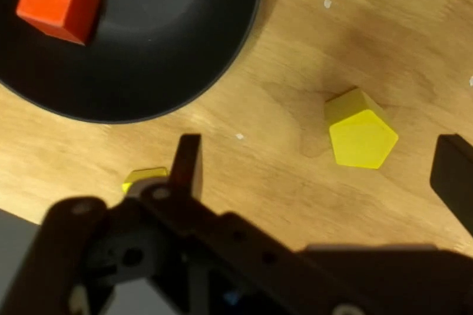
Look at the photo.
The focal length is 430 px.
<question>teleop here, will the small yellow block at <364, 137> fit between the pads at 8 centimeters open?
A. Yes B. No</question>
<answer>A</answer>
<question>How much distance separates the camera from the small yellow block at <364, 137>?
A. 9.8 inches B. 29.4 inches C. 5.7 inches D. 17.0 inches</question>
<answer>A</answer>
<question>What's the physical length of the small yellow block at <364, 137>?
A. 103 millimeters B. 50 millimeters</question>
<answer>B</answer>
